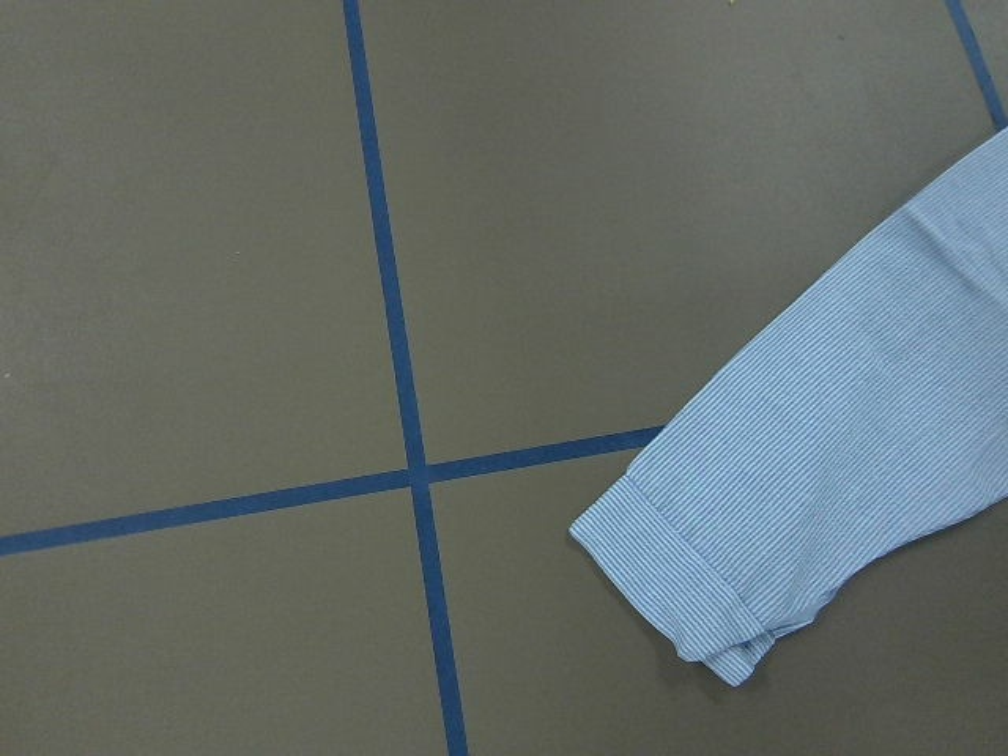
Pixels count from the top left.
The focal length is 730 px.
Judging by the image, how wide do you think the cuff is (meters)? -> 0.043
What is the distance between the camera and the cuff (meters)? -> 0.390
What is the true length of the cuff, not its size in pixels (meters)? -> 0.115
